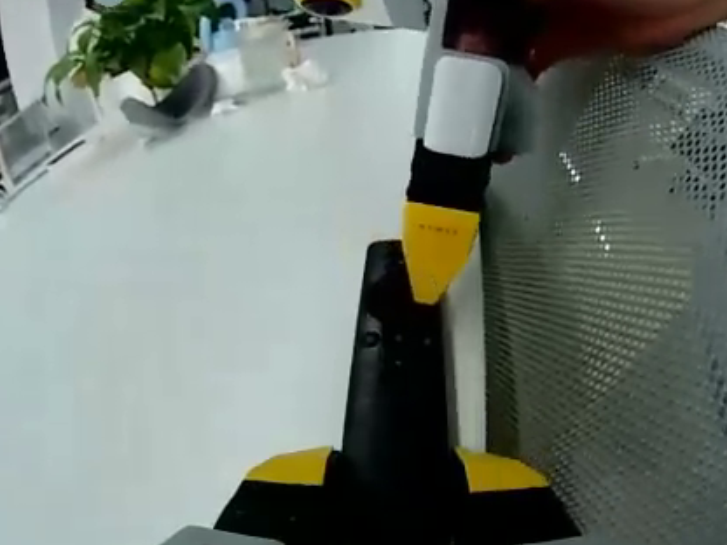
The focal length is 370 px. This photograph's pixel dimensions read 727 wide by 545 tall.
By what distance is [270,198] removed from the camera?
0.278 metres

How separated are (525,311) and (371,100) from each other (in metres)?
0.365

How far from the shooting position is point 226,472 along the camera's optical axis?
0.126m

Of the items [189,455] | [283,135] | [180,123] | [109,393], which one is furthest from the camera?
[180,123]

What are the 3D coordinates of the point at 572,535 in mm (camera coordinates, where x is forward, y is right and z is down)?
(53, 41, 55)

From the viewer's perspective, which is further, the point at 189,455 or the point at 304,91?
the point at 304,91

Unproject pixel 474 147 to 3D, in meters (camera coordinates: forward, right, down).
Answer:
(0.099, 0.032, -0.036)

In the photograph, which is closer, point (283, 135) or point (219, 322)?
point (219, 322)

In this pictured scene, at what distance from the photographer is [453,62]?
8.7cm

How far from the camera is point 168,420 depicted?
147 mm

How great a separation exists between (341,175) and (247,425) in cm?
20.6

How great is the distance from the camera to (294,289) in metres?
0.200

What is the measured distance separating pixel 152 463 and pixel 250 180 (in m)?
0.242

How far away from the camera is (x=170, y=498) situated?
0.117m

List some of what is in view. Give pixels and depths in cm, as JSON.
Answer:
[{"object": "remote", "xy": [392, 402], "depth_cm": 11.8}]

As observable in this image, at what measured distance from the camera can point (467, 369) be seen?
148mm

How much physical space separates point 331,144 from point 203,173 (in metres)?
0.134

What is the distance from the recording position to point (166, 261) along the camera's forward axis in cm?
24.0
